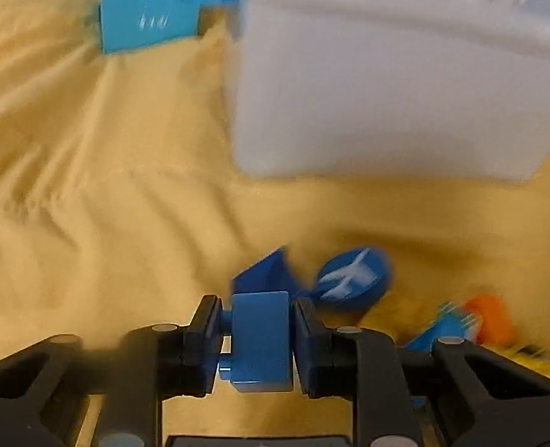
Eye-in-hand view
* **the point at (257,199) or the point at (57,15) farther away:** The point at (57,15)
* **estimated depth of the point at (30,212):** 226 mm
* **range to the point at (307,242):** 250 mm
* **the point at (79,207) distance from viewpoint:** 235 mm
